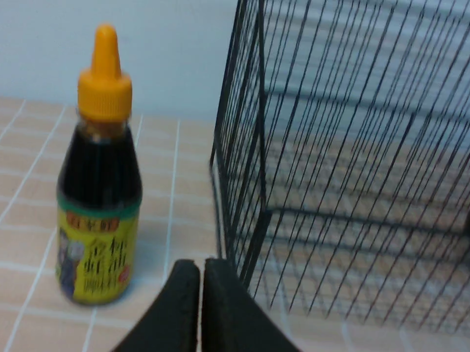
> Before I do anything, I need to know how wide the tall bottle seen at (99, 188) is.
A) 0.046 meters
B) 0.066 meters
A
> In this picture, how far from the camera is the tall bottle seen at (99, 188)?
A) 0.270 meters
B) 0.117 meters
C) 0.178 meters
A
